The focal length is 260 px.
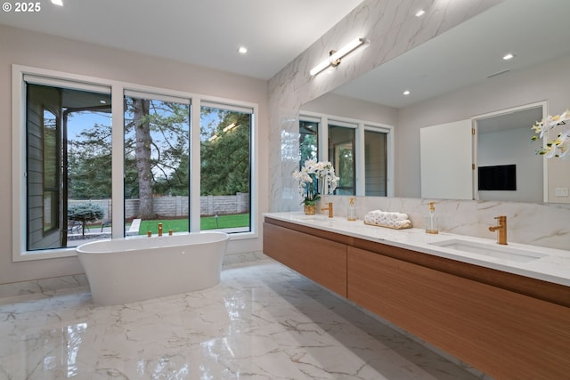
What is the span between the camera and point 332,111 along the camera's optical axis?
2.82m

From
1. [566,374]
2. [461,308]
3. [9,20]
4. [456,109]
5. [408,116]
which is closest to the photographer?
[566,374]

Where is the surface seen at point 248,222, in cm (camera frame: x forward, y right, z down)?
(411, -56, 50)

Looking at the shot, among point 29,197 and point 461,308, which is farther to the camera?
point 29,197

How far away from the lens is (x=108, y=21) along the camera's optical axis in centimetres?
266

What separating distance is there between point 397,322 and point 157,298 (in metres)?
2.36

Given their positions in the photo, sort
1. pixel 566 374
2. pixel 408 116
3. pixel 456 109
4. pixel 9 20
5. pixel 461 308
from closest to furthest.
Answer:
pixel 566 374
pixel 461 308
pixel 456 109
pixel 408 116
pixel 9 20

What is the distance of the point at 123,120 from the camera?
3277 millimetres

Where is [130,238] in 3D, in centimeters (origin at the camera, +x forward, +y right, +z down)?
(318, -186, 59)

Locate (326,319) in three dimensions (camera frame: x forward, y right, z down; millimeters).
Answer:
(2299, 361, 1125)

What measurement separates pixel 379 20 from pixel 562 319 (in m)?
2.30

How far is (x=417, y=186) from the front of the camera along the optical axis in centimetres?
202

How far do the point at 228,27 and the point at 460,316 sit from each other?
310cm

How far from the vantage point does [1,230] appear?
106 inches

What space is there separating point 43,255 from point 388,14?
4.13 meters

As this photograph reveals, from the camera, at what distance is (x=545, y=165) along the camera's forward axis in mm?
1354

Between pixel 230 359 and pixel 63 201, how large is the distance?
282 centimetres

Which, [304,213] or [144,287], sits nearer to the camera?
[144,287]

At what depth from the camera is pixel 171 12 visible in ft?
8.27

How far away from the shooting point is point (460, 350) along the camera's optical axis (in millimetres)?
1118

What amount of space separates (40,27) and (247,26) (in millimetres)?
2134

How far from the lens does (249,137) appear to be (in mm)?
4137
